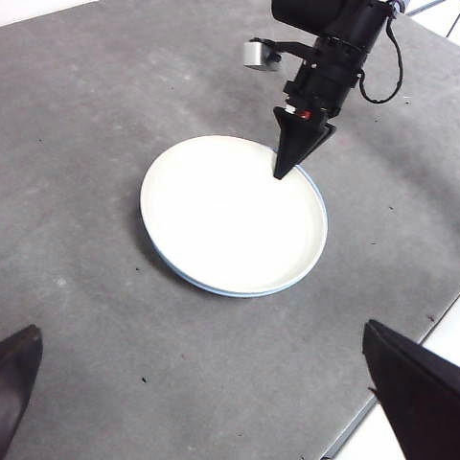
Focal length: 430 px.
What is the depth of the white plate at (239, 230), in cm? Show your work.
Physical size ≈ 21.0 cm
Edge pixels: (143, 216), (326, 216)
Size in pixels = 326 − 143 = 183 px
Distance from the camera = focal length × physical size / size in pixels = 430 × 21.0 / 183 = 49.3 cm
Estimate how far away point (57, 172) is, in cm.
55.0
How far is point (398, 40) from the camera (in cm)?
87.0
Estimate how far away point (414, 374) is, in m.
0.095
